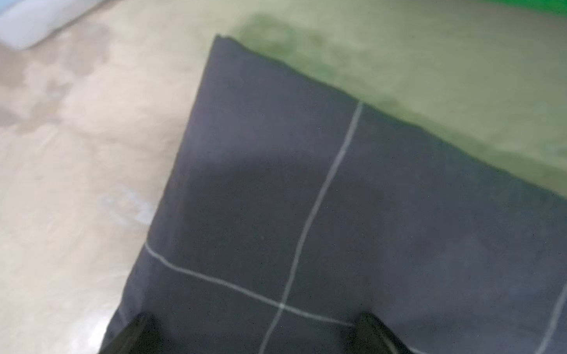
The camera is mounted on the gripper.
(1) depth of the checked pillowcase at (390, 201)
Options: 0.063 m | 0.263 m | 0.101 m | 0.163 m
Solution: 0.101 m
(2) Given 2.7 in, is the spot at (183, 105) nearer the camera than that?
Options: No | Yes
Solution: No
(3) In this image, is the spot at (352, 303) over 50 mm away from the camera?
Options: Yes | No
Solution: Yes
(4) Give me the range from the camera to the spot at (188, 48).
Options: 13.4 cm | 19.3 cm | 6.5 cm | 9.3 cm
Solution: 9.3 cm
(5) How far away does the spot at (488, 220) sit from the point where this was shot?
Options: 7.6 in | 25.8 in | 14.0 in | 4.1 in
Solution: 4.1 in
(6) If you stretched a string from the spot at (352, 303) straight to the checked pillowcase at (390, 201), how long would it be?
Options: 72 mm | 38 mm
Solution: 38 mm
